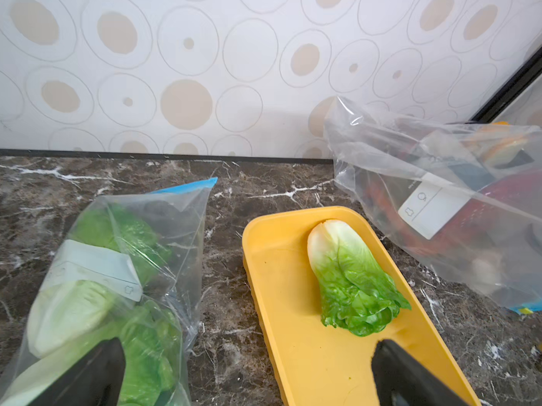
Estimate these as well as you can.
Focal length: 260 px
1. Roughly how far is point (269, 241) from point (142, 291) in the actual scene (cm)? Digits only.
23.6
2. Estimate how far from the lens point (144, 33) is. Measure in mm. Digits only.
406
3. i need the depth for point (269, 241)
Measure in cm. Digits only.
47.3
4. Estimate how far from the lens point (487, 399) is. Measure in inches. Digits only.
17.2
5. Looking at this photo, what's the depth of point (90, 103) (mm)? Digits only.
456
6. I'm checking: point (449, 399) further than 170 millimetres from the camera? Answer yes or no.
no
